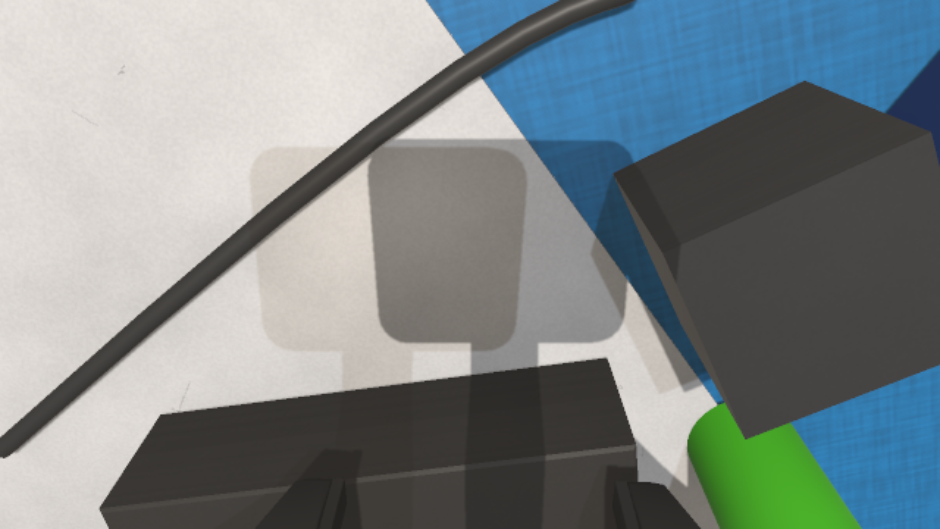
1. by how far is the block near (798, 250) above or below the gripper axis in the wrist cam image
Answer in centimeters.
4.5 up
2. Left or right of the claw is the cylinder?
right
3. How much left-right adjustment before the fingers are lined up with point (397, 351)? Answer in centimeters.
1.8 left
